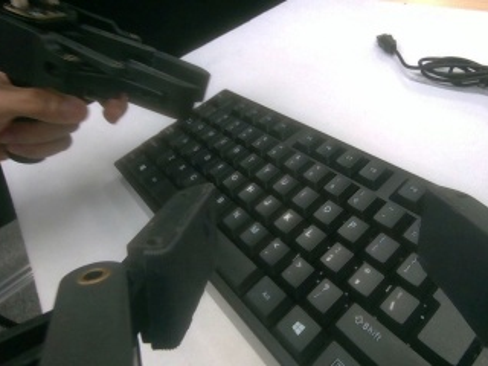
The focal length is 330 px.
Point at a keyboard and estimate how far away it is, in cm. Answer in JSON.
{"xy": [321, 278], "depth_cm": 16.9}
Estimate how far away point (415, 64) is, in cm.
32.5
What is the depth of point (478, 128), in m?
0.244
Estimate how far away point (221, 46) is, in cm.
46.5
